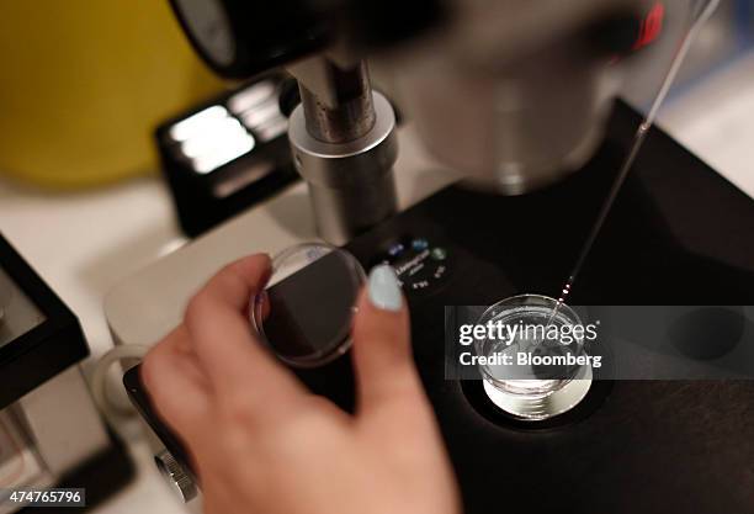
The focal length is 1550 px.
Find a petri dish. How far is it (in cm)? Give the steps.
Position in the image: (308, 305)
Edges: (286, 363), (330, 245)
Size in the image = √((330 - 286)² + (363 - 245)²) = 126 px
Actual size ≈ 4.9 cm
Distance = focal length · actual size / size in the image = 1550 · 4.9 / 126 = 60.3 cm
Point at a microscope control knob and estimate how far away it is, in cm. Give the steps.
Position in the image: (176, 476)
Edges: (159, 454), (192, 498)
Size in the image = √((192 - 159)² + (498 - 454)²) = 55 px
Actual size ≈ 2.1 cm
Distance = focal length · actual size / size in the image = 1550 · 2.1 / 55 = 59.2 cm
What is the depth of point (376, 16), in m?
0.42
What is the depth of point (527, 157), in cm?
44.9
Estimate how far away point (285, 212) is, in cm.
68.0
